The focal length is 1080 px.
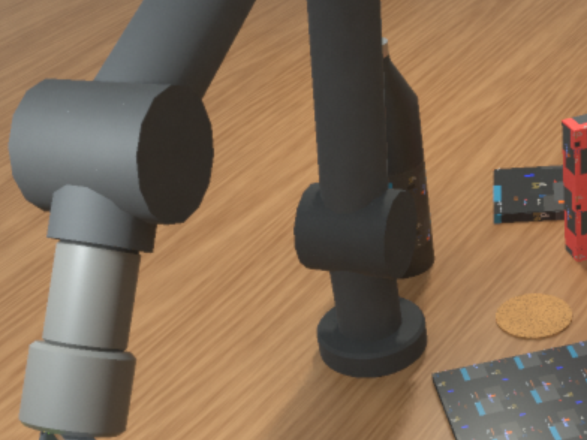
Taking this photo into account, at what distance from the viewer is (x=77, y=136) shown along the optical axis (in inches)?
29.81

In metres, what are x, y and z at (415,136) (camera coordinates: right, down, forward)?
(0.150, -0.102, 1.334)

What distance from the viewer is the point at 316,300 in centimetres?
140.5

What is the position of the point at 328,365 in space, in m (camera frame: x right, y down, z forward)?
(0.041, 0.172, 1.268)

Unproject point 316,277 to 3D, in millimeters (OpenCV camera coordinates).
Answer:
(31, 77, 1452)

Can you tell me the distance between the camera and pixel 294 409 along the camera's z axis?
3.999 ft

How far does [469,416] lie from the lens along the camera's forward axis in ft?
3.747

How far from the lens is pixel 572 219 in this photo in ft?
4.474

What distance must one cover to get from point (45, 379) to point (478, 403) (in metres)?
0.555

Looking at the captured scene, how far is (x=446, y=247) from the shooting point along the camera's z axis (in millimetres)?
1466

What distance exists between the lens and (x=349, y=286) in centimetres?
121.4

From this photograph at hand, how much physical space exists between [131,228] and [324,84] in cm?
42.1

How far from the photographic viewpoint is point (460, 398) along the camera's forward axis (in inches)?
46.07

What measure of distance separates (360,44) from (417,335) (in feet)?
1.145

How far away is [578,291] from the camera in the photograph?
4.359ft
